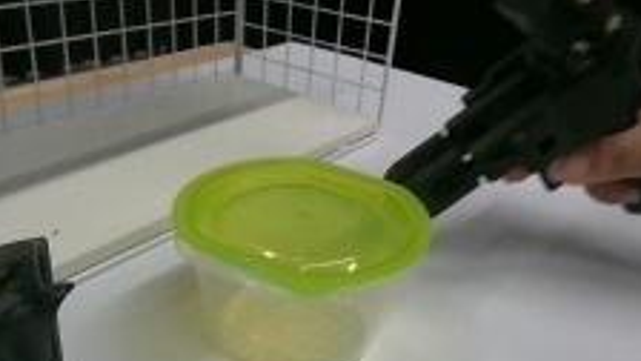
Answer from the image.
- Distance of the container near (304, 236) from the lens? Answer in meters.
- 0.278 meters
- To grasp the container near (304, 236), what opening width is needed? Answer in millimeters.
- 90 millimeters
